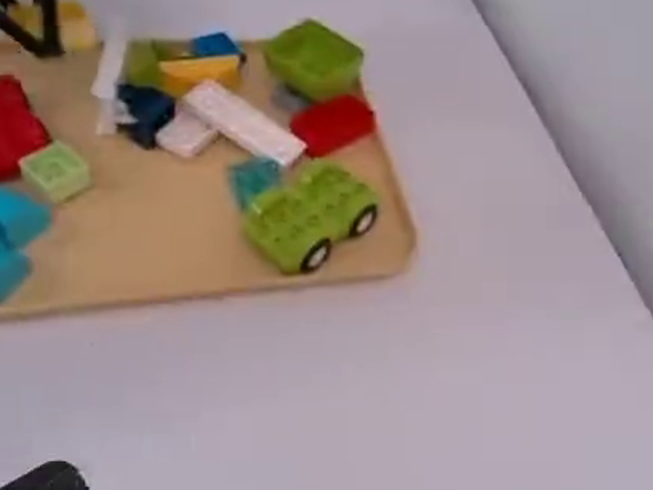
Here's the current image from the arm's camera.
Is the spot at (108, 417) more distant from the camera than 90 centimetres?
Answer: No.
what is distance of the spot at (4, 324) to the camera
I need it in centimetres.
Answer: About 39.8 centimetres from the camera.
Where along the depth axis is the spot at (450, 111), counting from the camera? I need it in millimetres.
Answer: About 577 millimetres.
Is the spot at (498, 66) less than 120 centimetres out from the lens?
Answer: Yes.
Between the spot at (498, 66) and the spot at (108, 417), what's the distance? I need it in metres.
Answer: They're about 0.489 metres apart.
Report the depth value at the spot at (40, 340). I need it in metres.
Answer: Somewhere near 0.393 metres.
